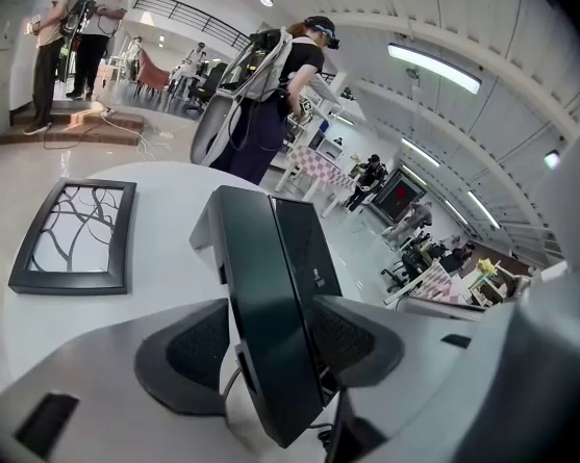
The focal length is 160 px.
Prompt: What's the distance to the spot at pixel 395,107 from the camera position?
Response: around 2.86 m

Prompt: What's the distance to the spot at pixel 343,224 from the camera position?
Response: around 3.02 m

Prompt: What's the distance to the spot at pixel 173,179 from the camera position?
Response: around 0.22 m

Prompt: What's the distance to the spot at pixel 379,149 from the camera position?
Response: around 4.67 m

